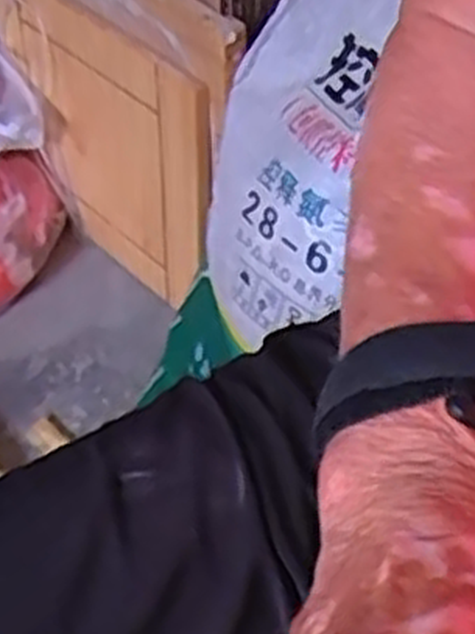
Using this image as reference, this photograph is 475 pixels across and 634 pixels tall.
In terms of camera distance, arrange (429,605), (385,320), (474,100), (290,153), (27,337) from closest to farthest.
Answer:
(429,605)
(385,320)
(474,100)
(290,153)
(27,337)

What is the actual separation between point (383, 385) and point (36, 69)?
76.2 cm

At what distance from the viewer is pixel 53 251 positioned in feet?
3.46

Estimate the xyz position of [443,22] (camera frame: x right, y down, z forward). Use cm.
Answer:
(7.8, -11.2, 36.3)

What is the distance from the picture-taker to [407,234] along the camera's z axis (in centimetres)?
32.0

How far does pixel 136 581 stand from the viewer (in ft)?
1.15

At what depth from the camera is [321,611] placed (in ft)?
0.82

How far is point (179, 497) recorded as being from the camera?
358 mm

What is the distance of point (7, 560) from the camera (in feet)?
1.16

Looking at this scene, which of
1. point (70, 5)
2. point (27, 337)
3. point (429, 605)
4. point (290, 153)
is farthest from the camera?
point (27, 337)

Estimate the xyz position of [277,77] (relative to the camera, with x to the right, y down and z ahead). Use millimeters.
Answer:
(31, -182, 734)

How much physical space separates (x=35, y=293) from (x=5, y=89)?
0.21 m

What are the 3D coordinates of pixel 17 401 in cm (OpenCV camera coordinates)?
(-21.2, 8.0, 97.7)

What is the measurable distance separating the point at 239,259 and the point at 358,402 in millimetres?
426

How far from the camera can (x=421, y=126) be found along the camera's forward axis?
34.7 centimetres

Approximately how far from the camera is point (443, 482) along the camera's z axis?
268 mm

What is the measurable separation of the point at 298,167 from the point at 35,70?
1.355ft

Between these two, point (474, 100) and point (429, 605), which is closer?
point (429, 605)

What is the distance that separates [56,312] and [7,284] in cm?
5.8

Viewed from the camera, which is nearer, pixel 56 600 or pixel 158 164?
pixel 56 600

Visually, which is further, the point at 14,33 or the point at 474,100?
the point at 14,33

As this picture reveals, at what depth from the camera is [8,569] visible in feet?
1.16

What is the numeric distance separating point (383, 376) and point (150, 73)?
60.7 cm
